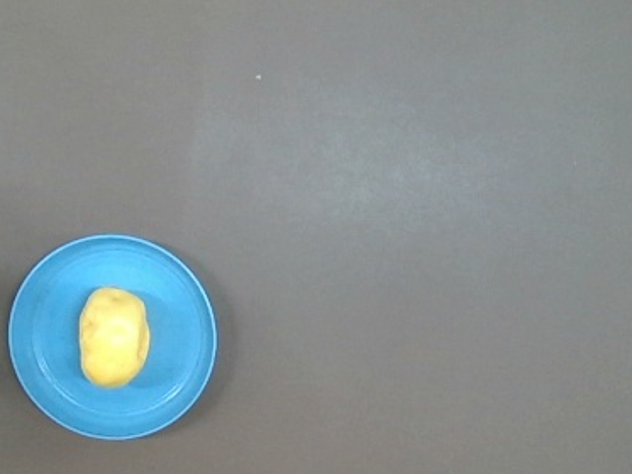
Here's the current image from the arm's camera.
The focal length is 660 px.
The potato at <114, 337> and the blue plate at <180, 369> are 3.2 inches apart.
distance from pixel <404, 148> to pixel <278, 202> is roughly 5.1 inches
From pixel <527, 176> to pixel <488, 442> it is 10.4 inches.
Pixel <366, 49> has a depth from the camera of 25.2 inches.
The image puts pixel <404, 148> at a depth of 25.4 inches.
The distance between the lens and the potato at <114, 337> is 22.4 inches.
